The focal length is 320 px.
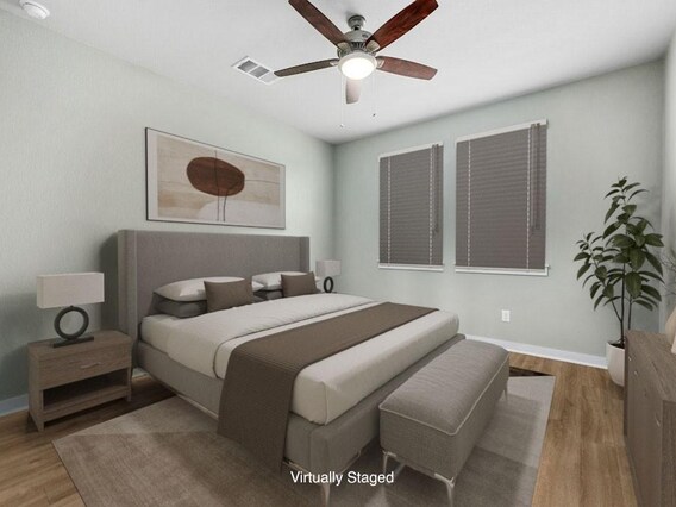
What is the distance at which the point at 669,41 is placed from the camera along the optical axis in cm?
261

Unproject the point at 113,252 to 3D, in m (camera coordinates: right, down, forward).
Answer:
(-2.01, -0.01, 2.92)

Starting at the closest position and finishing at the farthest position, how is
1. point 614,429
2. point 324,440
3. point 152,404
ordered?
point 324,440
point 614,429
point 152,404

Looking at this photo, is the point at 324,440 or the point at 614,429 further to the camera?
the point at 614,429

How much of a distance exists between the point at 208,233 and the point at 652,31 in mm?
4258

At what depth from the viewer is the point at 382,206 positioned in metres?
4.77

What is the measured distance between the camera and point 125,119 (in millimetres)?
2979

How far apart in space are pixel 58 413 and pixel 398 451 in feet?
7.44

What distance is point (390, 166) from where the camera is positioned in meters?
4.67

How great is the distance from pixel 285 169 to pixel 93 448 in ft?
11.5

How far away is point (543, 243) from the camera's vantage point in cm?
348

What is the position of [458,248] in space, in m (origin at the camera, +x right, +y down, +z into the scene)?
(1.53, -0.07, 4.05)

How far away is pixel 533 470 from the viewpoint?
1.75 m

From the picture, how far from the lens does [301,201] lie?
478cm

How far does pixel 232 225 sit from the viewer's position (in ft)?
12.6

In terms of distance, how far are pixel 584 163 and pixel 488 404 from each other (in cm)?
279

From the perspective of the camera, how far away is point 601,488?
5.28ft

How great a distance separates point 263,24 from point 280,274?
2.40m

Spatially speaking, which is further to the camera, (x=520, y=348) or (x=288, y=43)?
(x=520, y=348)

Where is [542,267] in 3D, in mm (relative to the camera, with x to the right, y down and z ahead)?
(2236, 149, 3494)

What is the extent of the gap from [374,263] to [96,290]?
3436 millimetres

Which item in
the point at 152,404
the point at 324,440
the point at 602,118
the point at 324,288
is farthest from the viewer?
the point at 324,288

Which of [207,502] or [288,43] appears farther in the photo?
[288,43]
